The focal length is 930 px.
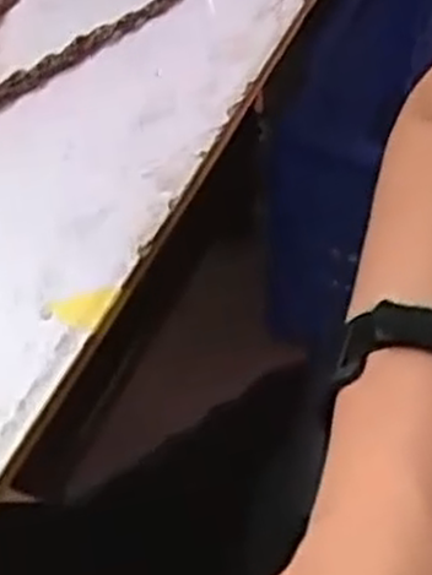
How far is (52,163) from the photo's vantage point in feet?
1.549

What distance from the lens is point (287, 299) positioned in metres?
1.172

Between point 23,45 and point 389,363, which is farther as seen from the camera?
point 23,45

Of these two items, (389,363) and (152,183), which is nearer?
(389,363)

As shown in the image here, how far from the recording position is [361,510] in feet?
0.958

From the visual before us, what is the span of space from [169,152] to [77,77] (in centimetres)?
7.6

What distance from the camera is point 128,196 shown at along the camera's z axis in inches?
18.10

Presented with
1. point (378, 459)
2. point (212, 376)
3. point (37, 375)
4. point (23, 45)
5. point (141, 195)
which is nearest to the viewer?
point (378, 459)

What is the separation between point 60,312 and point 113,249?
0.143 feet

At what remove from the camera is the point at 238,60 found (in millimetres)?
507

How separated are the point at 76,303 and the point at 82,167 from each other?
83mm

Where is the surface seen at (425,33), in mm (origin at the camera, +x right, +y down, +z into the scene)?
(284, -345, 1268)

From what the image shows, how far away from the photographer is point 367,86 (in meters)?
1.277

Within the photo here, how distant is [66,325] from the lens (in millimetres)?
417

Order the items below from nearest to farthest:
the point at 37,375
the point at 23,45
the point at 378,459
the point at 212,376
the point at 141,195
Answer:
1. the point at 378,459
2. the point at 37,375
3. the point at 141,195
4. the point at 23,45
5. the point at 212,376

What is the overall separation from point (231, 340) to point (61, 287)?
748 millimetres

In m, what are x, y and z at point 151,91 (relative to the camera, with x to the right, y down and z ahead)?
(-0.034, -0.106, 0.495)

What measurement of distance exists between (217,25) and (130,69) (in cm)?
5.8

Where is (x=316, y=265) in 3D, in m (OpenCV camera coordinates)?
(0.120, -0.028, 1.153)

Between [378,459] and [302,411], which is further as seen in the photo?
[302,411]

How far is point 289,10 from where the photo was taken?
53.0 cm

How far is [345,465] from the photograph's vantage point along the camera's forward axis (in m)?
0.312

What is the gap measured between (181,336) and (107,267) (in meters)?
0.717
